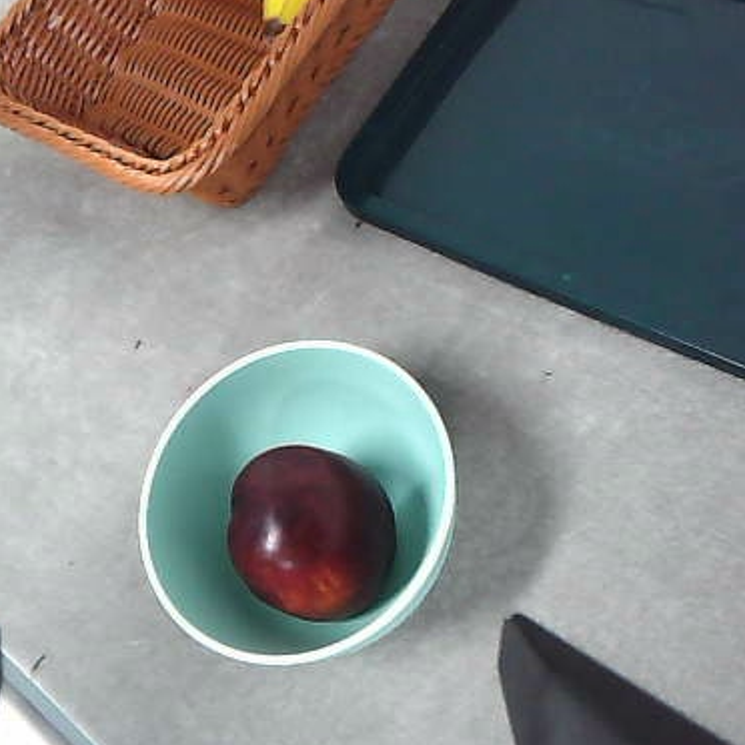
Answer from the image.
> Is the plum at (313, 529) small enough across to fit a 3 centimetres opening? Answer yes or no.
No.
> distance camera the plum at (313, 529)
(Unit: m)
About 0.309 metres.
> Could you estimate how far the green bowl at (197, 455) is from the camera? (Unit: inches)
That's 14.2 inches.
